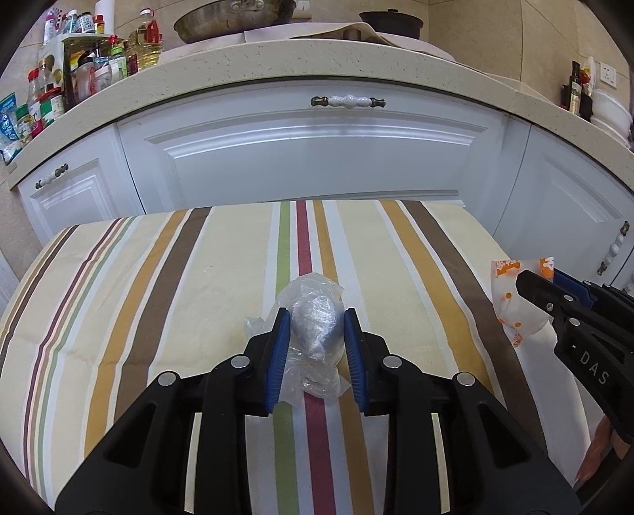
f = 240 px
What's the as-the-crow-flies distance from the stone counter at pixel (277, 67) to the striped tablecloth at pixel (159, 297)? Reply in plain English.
approx 324 mm

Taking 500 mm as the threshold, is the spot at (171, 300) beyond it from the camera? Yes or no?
No

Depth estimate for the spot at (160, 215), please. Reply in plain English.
Maybe 297 mm.

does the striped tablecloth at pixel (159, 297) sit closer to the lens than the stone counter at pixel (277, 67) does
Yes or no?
Yes

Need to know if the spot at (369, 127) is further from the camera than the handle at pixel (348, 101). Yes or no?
Yes

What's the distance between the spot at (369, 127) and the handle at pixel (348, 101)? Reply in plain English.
Roughly 74 mm in a straight line.

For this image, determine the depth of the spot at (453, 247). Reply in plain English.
Close to 240 mm.

